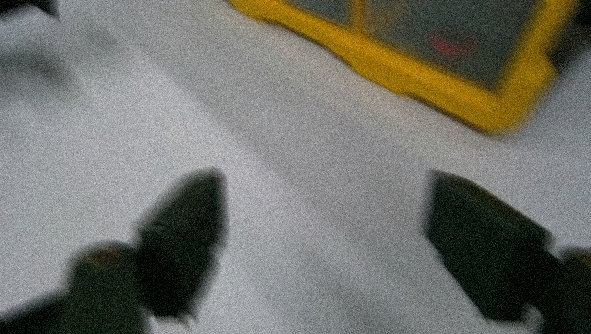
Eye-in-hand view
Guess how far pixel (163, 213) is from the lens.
7.3cm
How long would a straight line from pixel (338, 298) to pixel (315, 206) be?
5.5cm
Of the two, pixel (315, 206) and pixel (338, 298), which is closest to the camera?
pixel (338, 298)
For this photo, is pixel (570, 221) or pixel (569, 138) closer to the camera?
pixel (570, 221)
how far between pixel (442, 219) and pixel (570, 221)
12.3cm
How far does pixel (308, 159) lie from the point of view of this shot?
21.0cm
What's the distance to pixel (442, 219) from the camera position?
9.2cm
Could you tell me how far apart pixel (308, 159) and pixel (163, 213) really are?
14.4cm
